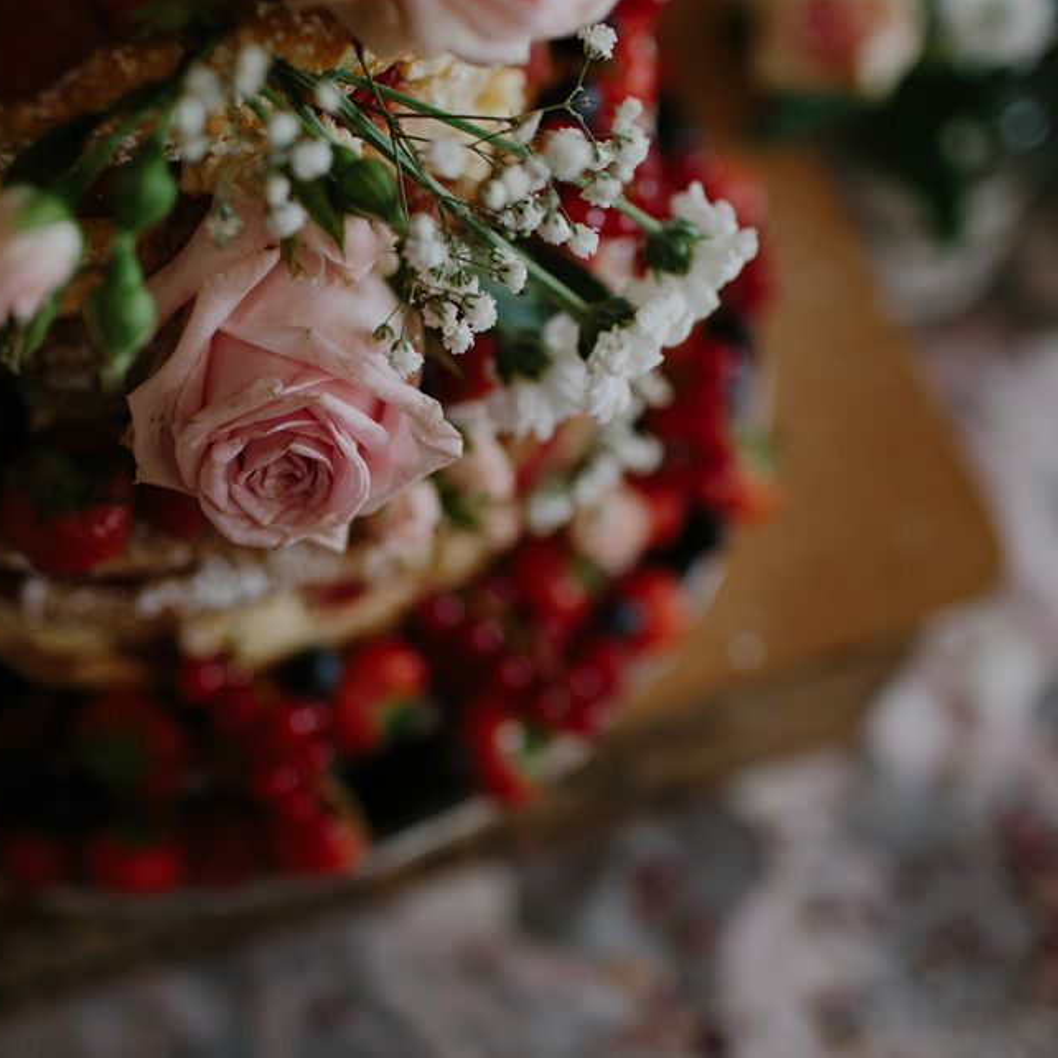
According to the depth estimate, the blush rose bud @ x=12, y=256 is thirty-three centimetres from the camera.
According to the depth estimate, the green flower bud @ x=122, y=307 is thirty-four centimetres from the camera.
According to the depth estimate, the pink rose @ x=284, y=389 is thirty-seven centimetres from the camera.
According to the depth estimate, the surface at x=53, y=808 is fifty-eight centimetres from the camera.
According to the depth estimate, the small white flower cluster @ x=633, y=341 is thirty-nine centimetres from the camera.
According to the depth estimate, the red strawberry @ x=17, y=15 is thirty-six centimetres from the camera.
